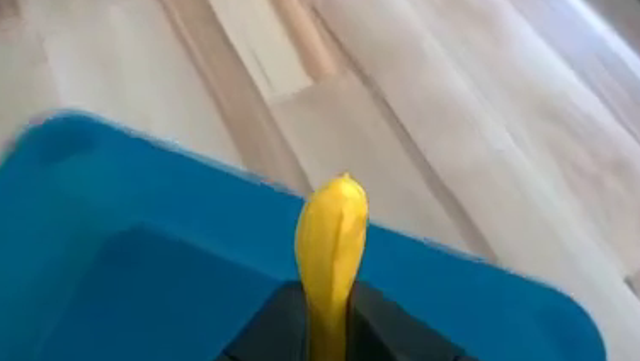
**Question:** Check whether the spot at <485, 11> lies at a greater depth than the spot at <516, 246>. True or false?
**Answer:** True.

**Question:** Looking at this photo, is the spot at <331, 283> farther from the camera than the spot at <210, 101>? True or false?
**Answer:** False.

**Question:** Along the viewing direction, how far away is the spot at <4, 292>? (Unit: millimeters) Digits only.
**Answer:** 178

**Question:** Distance from the spot at <4, 292> to the spot at <210, 101>? (Unit: millimeters) Digits only.
**Answer:** 127

**Question:** In the actual world, the spot at <331, 283> is how far from the spot at <416, 155>? (Unit: millimeters) Digits only.
**Answer:** 153

**Question:** What's the length of the vector from the spot at <191, 111> to the spot at <485, 11>? (Unit: millimeters) Digits only.
**Answer:** 154

**Question:** How far into the scene is the spot at <191, 111>, counting from the camera? (Unit: millimeters) Digits only.
**Answer:** 262

**Question:** Distance of the spot at <416, 155> from the lens? (Unit: millimeters) Digits only.
**Answer:** 247

